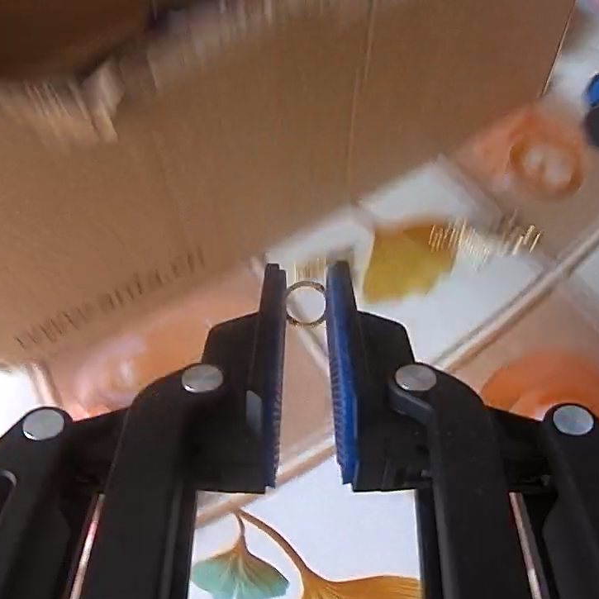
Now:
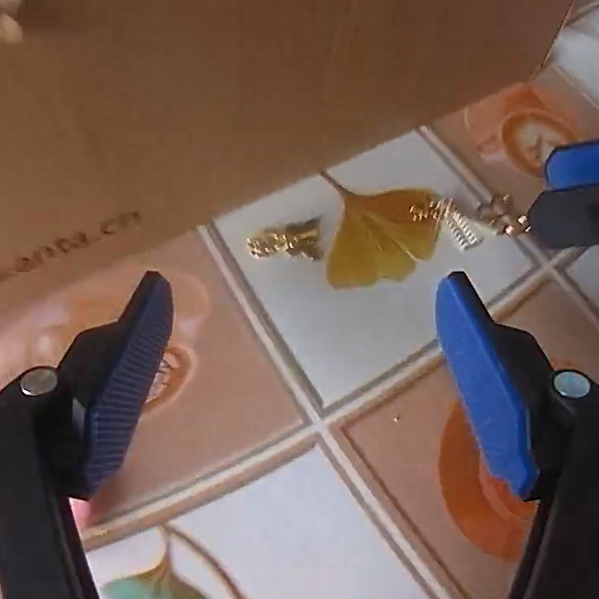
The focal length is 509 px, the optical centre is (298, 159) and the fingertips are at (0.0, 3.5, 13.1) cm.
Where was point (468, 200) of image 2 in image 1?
[483, 218]
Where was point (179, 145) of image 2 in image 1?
[238, 195]
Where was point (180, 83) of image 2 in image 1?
[239, 148]
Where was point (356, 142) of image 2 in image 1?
[381, 178]
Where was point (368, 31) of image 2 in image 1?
[386, 89]
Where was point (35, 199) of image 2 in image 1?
[124, 247]
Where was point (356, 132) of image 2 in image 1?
[381, 170]
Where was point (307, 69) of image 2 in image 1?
[333, 129]
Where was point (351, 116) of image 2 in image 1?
[373, 159]
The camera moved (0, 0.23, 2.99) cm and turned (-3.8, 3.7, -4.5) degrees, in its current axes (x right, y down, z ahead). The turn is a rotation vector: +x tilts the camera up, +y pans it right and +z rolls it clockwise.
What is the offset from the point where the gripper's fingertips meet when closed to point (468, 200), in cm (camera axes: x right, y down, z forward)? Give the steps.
Same point in image 1: (483, 218)
Lens distortion: too large to triangulate
Depth by eye ≈ 17.7 cm
Right of the camera ≈ 6.2 cm
Down from the camera ≈ 1.5 cm
From the fingertips = (right, down, depth) - fingertips = (6.2, 1.5, 17.7) - (0.0, 3.5, 13.1) = (6.2, -2.0, 4.6) cm
Is that point where the fingertips would close? no
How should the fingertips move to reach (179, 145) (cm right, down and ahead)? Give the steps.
Same point in image 1: (238, 195)
Lens distortion: too large to triangulate
Depth by eye ≈ 12.8 cm
Right of the camera = (x - centre x) * depth / focal length = (179 - 298) * 12.8 / 509 = -3.0 cm
Down from the camera = (y - centre y) * depth / focal length = (145 - 159) * 12.8 / 509 = -0.4 cm
From the fingertips = (right, down, depth) - fingertips = (-3.0, -0.4, 12.8) - (0.0, 3.5, 13.1) = (-3.0, -3.9, -0.3) cm
Is that point where the fingertips would close? no
